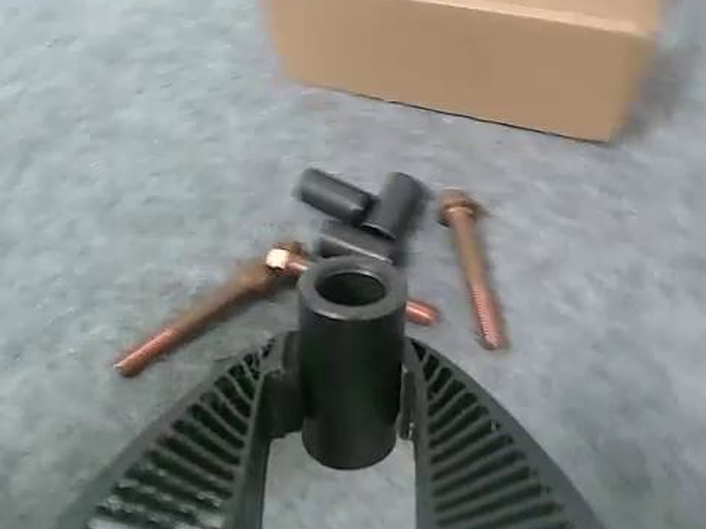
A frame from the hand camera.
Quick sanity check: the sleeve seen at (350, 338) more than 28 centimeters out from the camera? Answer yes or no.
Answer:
no
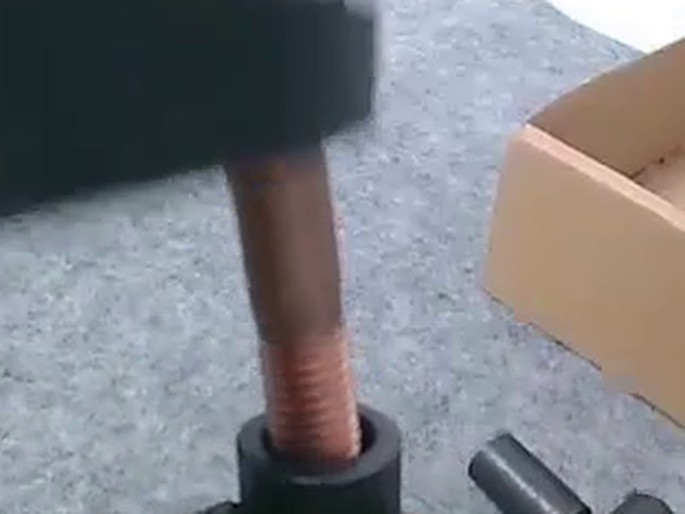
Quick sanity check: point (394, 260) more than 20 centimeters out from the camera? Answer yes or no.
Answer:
yes
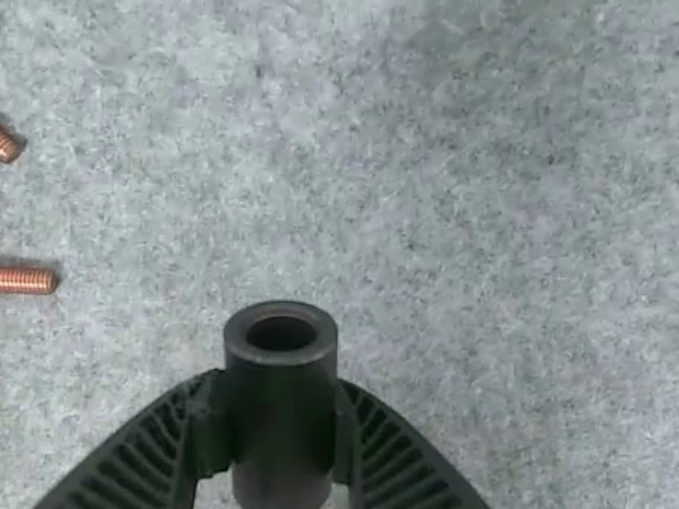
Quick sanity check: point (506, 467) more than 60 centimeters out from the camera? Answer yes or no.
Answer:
no
